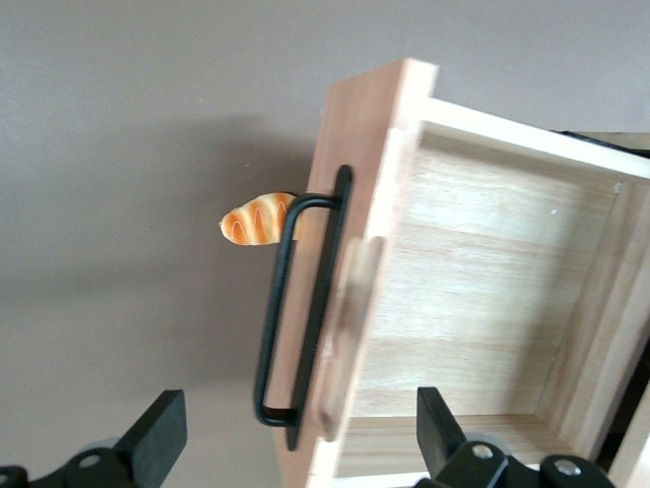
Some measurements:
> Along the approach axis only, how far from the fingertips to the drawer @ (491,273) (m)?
approx. 0.202 m
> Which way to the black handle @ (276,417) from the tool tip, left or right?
left
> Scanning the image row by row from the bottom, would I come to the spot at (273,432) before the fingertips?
yes
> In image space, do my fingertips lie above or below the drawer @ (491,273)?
below
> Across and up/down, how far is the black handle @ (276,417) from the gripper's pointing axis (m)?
left 0.023 m; down 0.082 m
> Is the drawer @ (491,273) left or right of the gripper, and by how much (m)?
right 0.164 m
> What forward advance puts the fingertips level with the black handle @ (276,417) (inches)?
approx. 3.9 in
